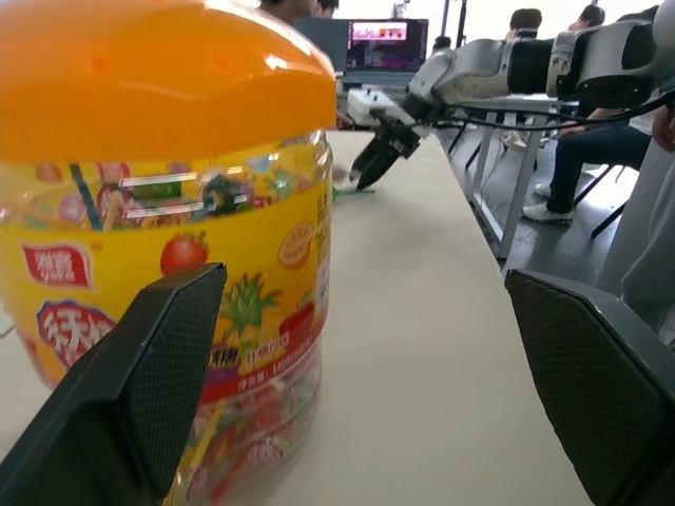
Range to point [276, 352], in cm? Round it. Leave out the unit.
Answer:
15
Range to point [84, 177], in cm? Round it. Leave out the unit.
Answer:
10
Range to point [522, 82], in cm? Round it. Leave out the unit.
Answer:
43
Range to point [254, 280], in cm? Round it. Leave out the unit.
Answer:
13
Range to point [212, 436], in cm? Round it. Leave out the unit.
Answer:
16
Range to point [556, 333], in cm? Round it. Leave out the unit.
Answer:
8
